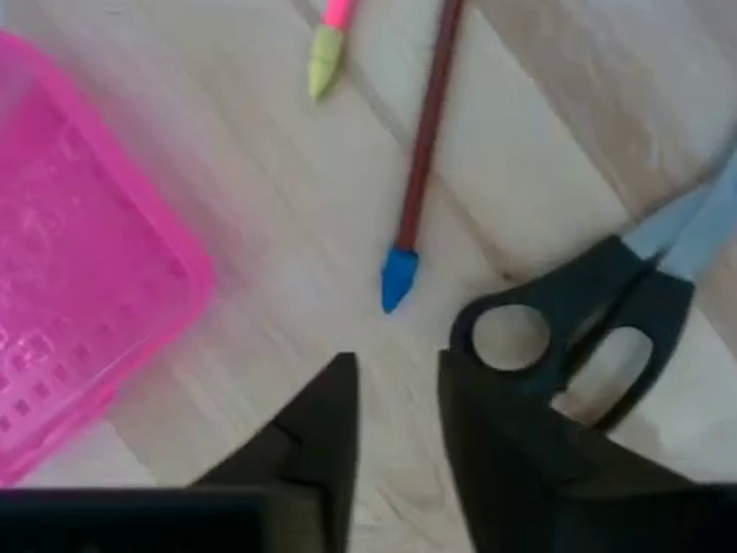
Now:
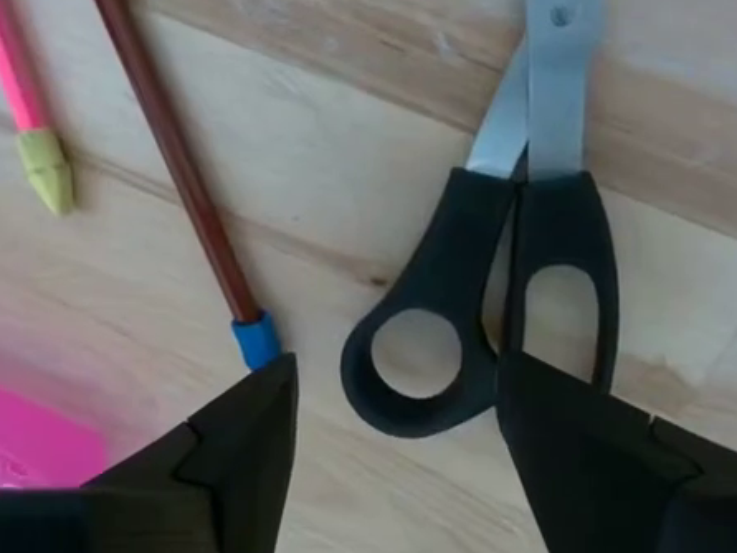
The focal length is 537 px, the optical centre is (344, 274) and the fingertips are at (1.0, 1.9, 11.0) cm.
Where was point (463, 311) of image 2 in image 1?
[563, 326]
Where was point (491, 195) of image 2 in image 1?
[624, 266]
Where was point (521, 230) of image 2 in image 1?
[629, 297]
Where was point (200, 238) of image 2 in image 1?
[404, 179]
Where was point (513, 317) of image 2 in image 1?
[584, 350]
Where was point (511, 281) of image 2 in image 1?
[598, 326]
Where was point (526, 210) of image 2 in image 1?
[641, 287]
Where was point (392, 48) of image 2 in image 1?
[620, 135]
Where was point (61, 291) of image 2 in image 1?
[261, 150]
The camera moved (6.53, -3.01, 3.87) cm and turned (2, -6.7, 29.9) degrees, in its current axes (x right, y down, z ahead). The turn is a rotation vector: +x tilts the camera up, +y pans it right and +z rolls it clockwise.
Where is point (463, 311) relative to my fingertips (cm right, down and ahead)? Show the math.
Match in image 1: (563, 326)
Lens distortion: small
Without the rotation = (563, 326) rotated by (-2, 6.7, -29.9) degrees = (639, 208)
Disparity in x = 639 - 463 = 176 px
Pixels from centre = 639 - 344 = 295 px
Depth = (focal length × move right - pixels from centre × move ahead) / disparity = (537 × 6.53 - 295 × 3.87) / 176 = (3506.61 - 1141.65) / 176 = 2364.96 / 176 = 13.4 cm
Right of the camera = (x - centre x) × depth / focal length = (463 - 344) × 13.4 / 537 = 3.0 cm
Down from the camera = (y - centre y) × depth / focal length = (311 - 274) × 13.4 / 537 = 0.9 cm
From the fingertips = (right, down, depth) - fingertips = (3.0, 0.9, 13.4) - (1.0, 1.9, 11.0) = (2.0, -1.0, 2.4) cm
If I closed now, would that point be between the fingertips? no
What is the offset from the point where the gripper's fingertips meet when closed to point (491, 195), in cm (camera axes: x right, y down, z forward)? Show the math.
Match in image 1: (624, 266)
Lens distortion: small
Without the rotation = (624, 266) rotated by (-2, 6.7, -29.9) degrees = (665, 120)
Disparity in x = 665 - 491 = 174 px
Pixels from centre = 665 - 344 = 321 px
Depth = (focal length × move right - pixels from centre × move ahead) / disparity = (537 × 6.53 - 321 × 3.87) / 174 = (3506.61 - 1242.27) / 174 = 2264.34 / 174 = 13.0 cm
Right of the camera = (x - centre x) × depth / focal length = (491 - 344) × 13.0 / 537 = 3.6 cm
Down from the camera = (y - centre y) × depth / focal length = (195 - 274) × 13.0 / 537 = -1.9 cm
From the fingertips = (right, down, depth) - fingertips = (3.6, -1.9, 13.0) - (1.0, 1.9, 11.0) = (2.6, -3.8, 2.0) cm
If I closed now, would that point be between the fingertips? no
